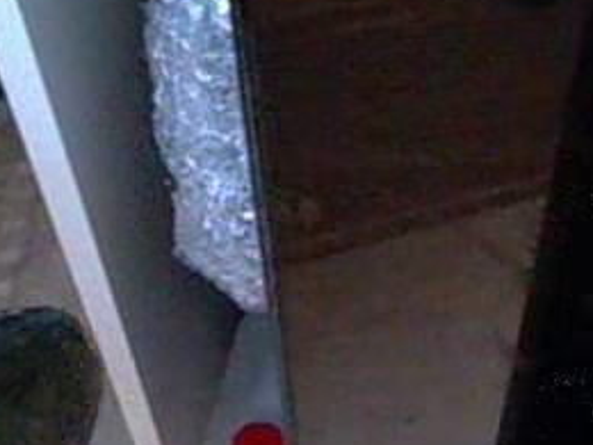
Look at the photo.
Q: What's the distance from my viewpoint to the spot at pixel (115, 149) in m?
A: Around 0.480 meters
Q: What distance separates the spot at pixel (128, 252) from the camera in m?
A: Around 0.516 meters
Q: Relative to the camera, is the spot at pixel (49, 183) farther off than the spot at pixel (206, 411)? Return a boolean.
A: False
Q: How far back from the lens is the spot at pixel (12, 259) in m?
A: Around 1.047 meters
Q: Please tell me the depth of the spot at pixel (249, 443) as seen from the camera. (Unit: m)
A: Around 0.653 meters
